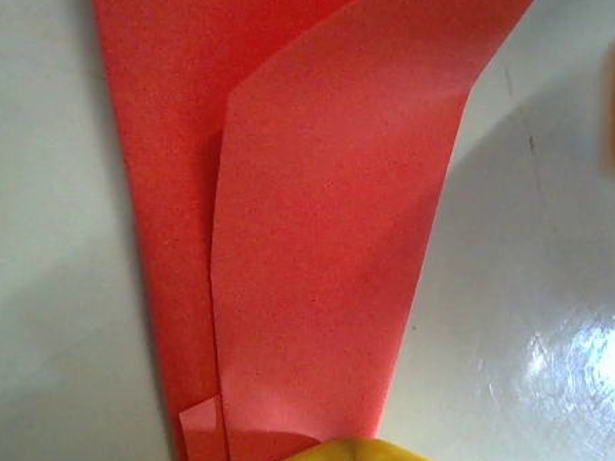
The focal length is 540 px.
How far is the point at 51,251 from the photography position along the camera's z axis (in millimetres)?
64

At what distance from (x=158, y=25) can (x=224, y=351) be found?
0.139ft

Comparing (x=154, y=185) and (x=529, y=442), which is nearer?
(x=154, y=185)

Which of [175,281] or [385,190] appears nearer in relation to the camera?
[175,281]

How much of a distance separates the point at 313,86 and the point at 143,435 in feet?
0.178

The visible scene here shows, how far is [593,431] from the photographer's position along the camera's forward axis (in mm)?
150

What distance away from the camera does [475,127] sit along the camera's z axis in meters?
0.107

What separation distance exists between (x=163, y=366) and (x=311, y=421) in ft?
0.091

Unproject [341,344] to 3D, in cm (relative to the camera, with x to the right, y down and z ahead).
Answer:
(0.6, 1.9, 8.9)

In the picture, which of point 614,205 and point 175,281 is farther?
point 614,205

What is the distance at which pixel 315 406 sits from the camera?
0.086 meters

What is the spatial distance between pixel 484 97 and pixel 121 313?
0.080 metres

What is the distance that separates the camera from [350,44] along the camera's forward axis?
84 mm

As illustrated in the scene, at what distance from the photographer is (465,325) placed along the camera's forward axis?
0.110 meters

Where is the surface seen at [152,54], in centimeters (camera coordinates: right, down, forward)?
(-1.8, -2.1, 6.7)

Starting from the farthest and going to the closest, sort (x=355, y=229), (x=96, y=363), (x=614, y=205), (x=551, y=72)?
(x=614, y=205) > (x=551, y=72) > (x=355, y=229) > (x=96, y=363)

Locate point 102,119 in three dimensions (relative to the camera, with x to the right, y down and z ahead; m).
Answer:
(-0.024, -0.013, 0.067)

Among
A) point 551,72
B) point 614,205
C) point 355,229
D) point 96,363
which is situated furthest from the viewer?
point 614,205

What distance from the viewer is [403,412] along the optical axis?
0.101 m

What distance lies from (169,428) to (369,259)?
41mm

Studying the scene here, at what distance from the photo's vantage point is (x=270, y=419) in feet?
0.265

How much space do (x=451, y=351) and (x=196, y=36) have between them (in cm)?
7.6

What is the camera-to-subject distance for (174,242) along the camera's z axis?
0.230 ft
